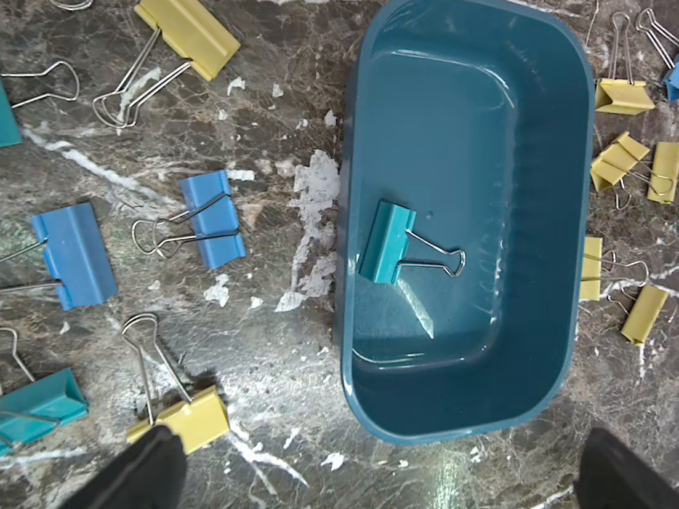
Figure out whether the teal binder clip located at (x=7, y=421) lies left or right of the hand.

left

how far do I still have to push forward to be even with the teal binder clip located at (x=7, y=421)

7.9 centimetres

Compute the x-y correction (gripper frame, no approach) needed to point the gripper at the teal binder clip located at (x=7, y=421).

18.6 centimetres to the left and 9.3 centimetres down

